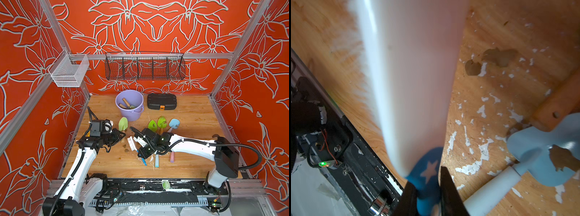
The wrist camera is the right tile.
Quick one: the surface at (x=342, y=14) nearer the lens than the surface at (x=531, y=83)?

nope

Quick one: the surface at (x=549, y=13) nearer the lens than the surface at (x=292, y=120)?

yep

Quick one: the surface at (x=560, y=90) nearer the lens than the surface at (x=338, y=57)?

yep

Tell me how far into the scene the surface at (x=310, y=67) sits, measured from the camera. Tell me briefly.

About 27.1 centimetres.

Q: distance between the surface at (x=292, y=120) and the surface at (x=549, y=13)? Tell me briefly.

Just about 42.0 centimetres.

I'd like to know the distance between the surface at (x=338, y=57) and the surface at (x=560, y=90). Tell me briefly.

Approximately 37.1 centimetres.

